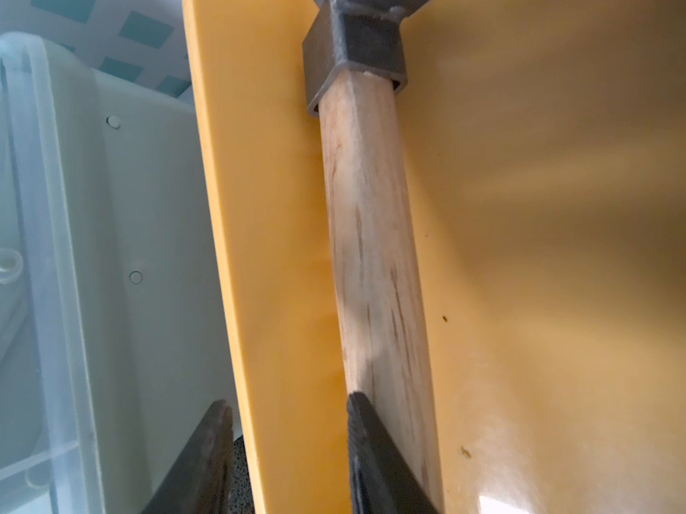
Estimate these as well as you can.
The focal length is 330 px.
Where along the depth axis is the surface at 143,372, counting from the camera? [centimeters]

13.5 centimeters

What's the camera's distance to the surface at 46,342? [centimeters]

11.1 centimeters

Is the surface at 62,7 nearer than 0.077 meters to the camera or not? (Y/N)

N

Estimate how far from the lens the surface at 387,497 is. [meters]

0.066 meters

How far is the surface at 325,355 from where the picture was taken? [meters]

0.139 meters

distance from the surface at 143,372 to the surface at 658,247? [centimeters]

18.3 centimeters

